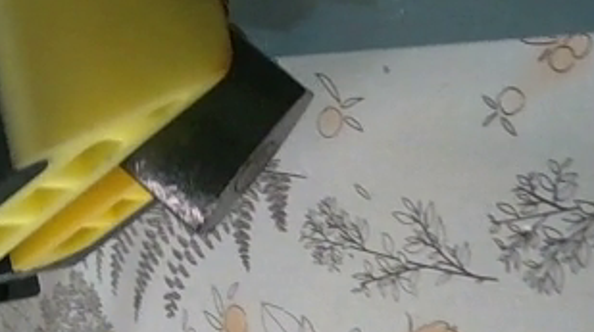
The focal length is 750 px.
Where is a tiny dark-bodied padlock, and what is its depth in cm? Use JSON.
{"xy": [216, 131], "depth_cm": 12.7}
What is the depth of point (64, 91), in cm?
11.0
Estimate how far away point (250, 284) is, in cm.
21.6
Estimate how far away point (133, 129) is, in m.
0.120
